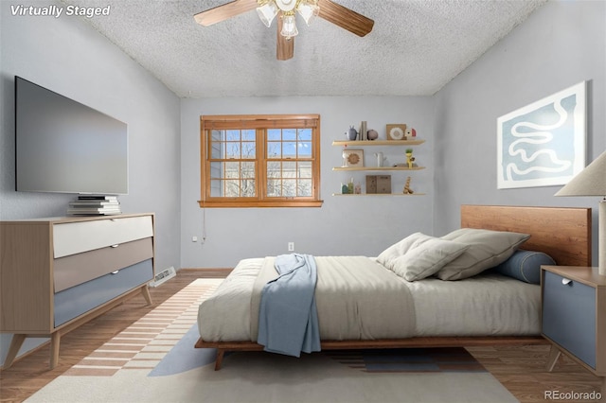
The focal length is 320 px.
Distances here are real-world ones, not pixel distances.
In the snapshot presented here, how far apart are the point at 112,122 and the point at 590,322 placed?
3.60 meters

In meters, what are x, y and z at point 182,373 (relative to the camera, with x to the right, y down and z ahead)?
(-0.71, 1.01, 1.87)

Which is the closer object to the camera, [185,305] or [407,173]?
[185,305]

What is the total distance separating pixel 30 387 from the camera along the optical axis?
1744 millimetres

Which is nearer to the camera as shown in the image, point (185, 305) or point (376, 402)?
point (376, 402)

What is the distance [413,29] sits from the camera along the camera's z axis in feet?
9.43

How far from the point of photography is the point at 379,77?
3.98m

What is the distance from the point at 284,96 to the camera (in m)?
4.65

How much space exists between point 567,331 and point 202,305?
6.49ft

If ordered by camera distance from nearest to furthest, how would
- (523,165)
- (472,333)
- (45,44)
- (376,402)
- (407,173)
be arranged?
1. (376,402)
2. (472,333)
3. (45,44)
4. (523,165)
5. (407,173)

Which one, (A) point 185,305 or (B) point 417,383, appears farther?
(A) point 185,305

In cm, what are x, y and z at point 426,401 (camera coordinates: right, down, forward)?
(63, 102, 161)

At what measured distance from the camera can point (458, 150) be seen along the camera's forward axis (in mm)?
3932

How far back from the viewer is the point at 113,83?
3.14m

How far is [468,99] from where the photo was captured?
3.69m

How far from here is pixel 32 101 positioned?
2062 millimetres

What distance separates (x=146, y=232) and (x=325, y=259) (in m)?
1.68

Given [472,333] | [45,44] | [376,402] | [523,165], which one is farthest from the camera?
[523,165]

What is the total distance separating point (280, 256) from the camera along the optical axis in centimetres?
291

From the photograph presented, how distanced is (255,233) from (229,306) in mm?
2910

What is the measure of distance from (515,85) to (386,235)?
249cm

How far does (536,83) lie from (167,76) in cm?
390

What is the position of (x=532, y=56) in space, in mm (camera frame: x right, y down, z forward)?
(1909, -1208, 2635)
